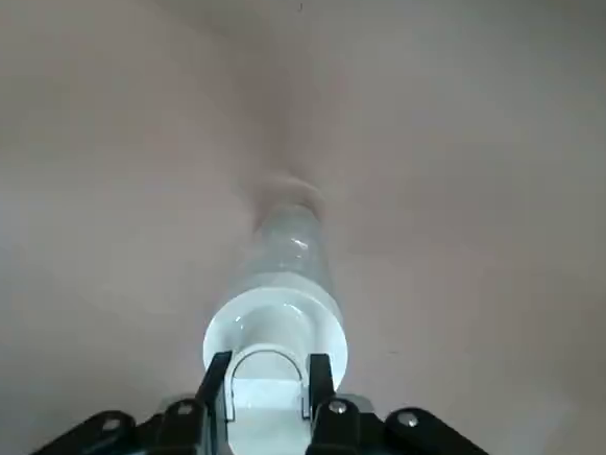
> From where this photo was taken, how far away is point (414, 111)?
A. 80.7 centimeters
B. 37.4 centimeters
B
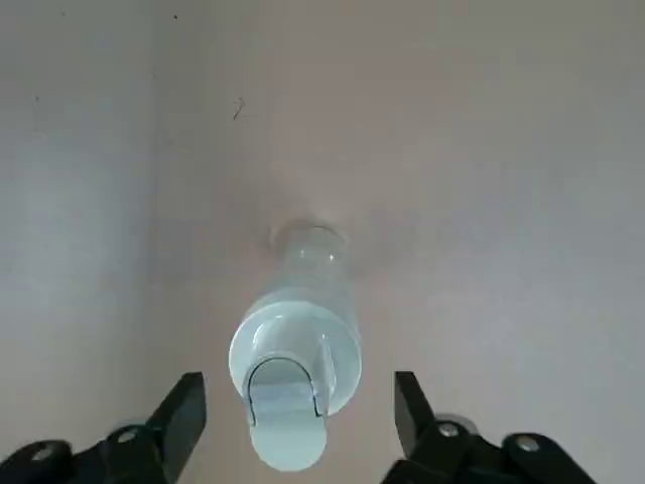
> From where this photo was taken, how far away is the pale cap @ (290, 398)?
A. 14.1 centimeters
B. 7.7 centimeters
A
